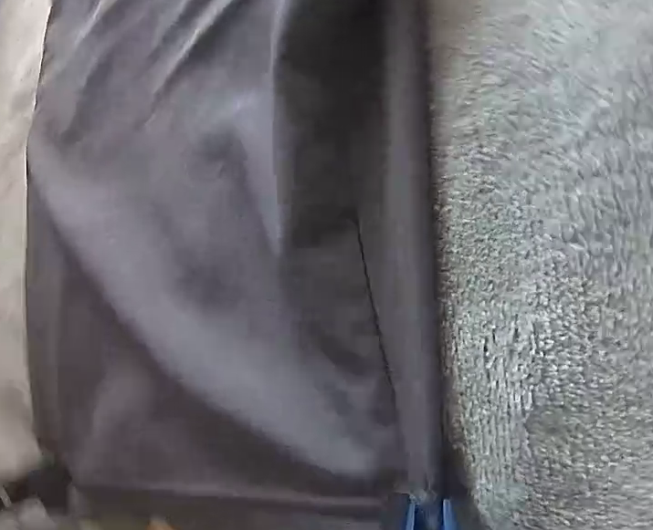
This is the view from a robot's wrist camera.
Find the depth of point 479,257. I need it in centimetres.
I'd estimate 14.8 centimetres.
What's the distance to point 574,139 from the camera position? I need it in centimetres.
It's roughly 13.4 centimetres from the lens.
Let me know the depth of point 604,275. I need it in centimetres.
Around 12.5 centimetres.
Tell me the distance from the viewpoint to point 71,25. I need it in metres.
0.356 metres.
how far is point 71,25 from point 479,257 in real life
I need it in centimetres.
approx 30.9 centimetres
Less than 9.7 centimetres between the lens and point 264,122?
Nope
